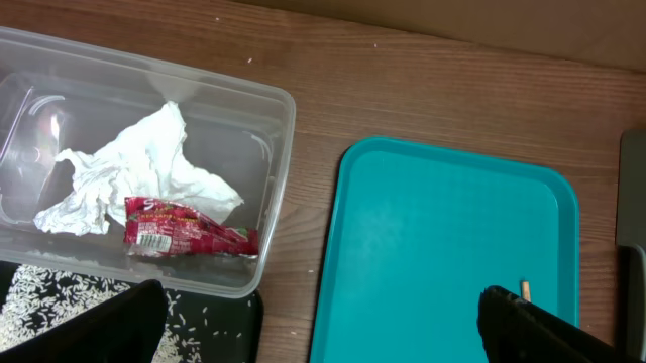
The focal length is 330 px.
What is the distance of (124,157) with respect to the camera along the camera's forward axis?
33.8 centimetres

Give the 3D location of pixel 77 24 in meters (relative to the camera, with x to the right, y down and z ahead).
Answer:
(-0.298, -0.192, 0.392)

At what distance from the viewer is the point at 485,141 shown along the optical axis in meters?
0.422

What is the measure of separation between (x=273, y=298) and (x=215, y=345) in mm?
73

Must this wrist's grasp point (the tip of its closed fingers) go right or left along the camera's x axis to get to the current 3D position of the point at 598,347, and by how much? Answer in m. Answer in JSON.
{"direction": "right", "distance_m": 0.052}

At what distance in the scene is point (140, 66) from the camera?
0.290 metres

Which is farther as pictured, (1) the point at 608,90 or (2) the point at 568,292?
(1) the point at 608,90

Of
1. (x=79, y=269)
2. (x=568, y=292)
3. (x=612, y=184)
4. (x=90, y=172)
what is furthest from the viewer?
(x=612, y=184)

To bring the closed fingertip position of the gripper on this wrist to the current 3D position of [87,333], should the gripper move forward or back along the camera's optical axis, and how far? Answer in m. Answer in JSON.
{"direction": "back", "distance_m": 0.031}

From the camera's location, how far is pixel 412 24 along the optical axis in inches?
16.79

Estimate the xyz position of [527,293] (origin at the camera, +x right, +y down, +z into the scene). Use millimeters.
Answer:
(242, 132, 386)

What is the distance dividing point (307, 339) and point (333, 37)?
36.6 centimetres

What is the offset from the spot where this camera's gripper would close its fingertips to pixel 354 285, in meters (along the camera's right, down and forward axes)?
(0.036, 0.082, 0.272)

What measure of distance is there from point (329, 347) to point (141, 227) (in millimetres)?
231

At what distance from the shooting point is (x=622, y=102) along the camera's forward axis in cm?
45.8

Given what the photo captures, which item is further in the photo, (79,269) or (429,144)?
(429,144)

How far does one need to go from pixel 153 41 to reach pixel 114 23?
0.175 ft

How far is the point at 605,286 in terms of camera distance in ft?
1.325

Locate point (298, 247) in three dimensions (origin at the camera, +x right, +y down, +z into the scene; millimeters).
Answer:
(-29, 73, 371)

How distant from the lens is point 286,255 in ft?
1.206

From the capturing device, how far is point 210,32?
407 millimetres

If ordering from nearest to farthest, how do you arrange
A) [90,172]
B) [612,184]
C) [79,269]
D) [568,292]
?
[79,269]
[90,172]
[568,292]
[612,184]

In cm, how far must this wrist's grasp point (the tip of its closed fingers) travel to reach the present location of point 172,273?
27.9

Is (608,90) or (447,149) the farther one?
(608,90)

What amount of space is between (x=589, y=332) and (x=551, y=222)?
13.6cm

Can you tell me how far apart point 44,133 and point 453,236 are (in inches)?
18.84

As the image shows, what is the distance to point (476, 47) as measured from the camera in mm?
447
